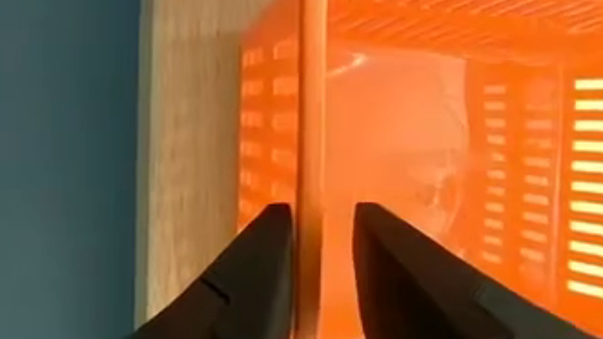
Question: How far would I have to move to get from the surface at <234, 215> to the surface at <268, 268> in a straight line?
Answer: Around 8.5cm.

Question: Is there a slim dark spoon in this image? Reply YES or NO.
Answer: NO.

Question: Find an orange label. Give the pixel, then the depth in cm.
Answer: There isn't an orange label in this view.

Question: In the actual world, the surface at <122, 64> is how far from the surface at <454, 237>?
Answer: Around 12.6cm.

